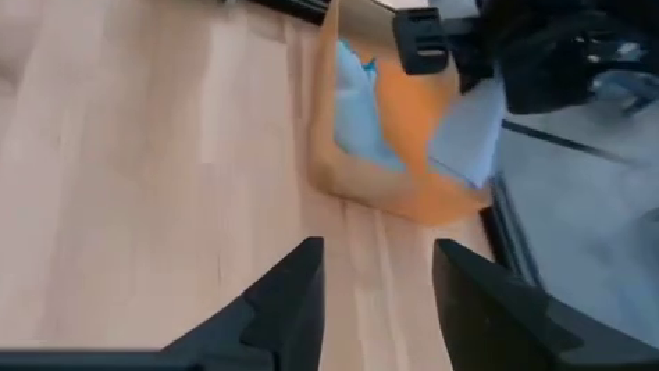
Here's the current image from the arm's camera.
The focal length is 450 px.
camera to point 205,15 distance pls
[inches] Approximately 20.0 inches.
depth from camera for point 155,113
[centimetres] About 40.6 centimetres.
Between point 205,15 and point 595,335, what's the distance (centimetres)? Somewhere around 52.2 centimetres.
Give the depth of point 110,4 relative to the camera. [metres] Depth: 0.447 metres.
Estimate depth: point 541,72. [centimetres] About 31.7 centimetres from the camera.
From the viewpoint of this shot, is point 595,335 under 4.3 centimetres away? No
